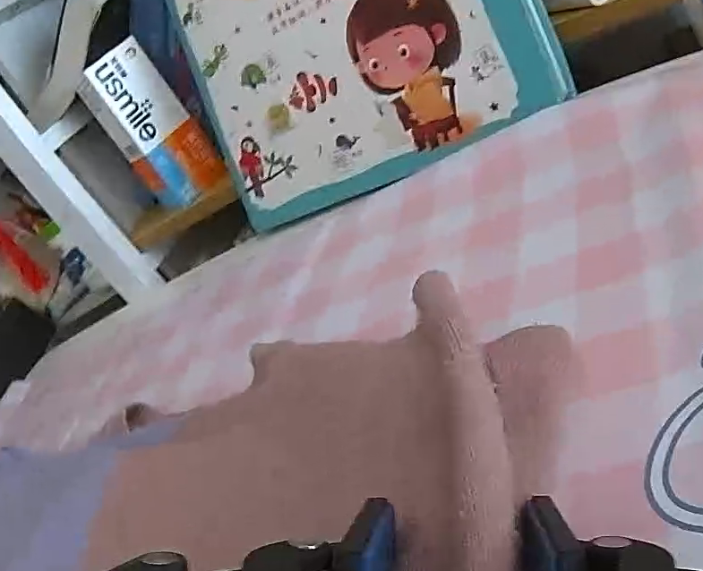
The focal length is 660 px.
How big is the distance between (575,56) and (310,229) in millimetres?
200

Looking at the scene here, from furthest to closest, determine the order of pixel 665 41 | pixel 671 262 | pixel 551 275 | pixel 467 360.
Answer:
pixel 665 41 → pixel 551 275 → pixel 671 262 → pixel 467 360

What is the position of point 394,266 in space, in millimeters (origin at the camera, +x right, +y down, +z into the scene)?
(21, -9, 326)

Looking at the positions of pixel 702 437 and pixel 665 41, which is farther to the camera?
pixel 665 41

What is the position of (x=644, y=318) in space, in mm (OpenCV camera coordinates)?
(91, 9, 195)

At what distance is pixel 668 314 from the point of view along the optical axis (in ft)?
0.62

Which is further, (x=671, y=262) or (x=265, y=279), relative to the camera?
(x=265, y=279)

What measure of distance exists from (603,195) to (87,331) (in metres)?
0.53

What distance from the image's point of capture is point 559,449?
16.9 centimetres

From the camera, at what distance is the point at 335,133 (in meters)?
0.42

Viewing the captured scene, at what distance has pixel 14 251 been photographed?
26.14 inches

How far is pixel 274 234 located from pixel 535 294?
0.27 metres

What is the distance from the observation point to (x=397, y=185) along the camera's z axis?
1.313 ft

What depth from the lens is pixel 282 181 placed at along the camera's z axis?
0.46 m

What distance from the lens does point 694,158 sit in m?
0.24

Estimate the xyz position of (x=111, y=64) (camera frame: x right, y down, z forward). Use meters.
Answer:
(-0.196, -0.179, 0.497)

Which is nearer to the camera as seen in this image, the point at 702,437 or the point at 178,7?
the point at 702,437

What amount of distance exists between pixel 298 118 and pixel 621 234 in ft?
0.84

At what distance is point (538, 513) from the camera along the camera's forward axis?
4.62 inches

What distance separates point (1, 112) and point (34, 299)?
317 mm

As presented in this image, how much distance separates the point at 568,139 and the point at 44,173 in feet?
1.42

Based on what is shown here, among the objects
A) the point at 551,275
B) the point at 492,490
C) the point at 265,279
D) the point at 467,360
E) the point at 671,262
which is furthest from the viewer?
the point at 265,279

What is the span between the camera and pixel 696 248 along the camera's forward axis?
203 mm
